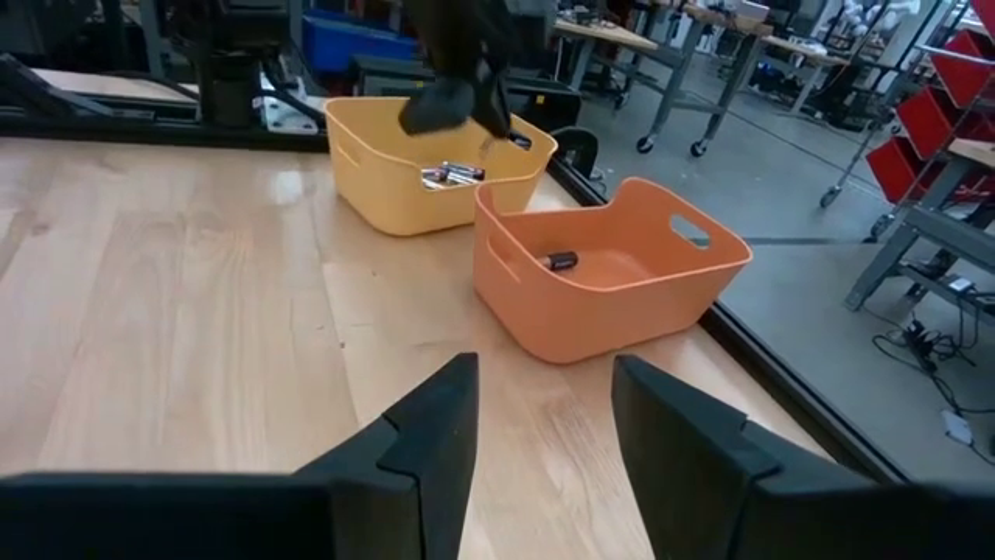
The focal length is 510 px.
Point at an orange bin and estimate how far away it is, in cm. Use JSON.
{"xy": [627, 234], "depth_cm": 48.1}
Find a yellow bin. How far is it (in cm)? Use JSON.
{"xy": [381, 157], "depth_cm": 39.8}
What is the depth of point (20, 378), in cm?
25.6
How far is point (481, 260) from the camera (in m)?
0.38
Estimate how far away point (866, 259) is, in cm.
300.7
